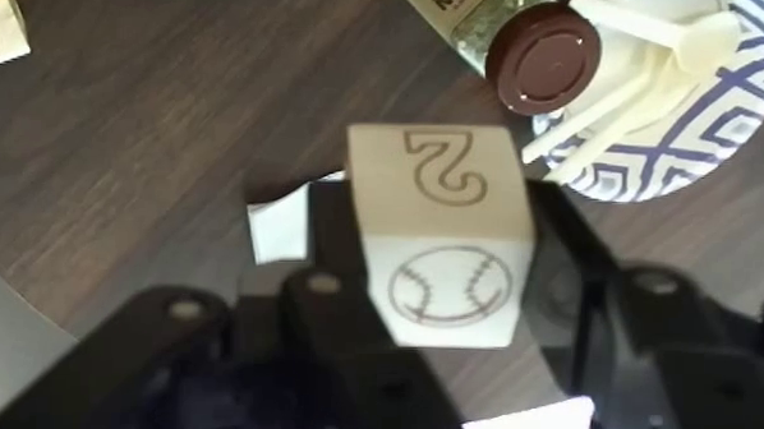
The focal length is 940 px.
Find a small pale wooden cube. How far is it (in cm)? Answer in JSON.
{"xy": [445, 235], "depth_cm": 14.9}
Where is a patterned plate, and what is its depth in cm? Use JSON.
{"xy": [727, 101], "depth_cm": 49.6}
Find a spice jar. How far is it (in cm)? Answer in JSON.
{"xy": [497, 13], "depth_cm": 37.2}
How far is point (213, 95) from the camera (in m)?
0.46
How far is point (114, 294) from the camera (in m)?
0.51
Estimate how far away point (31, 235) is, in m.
0.47
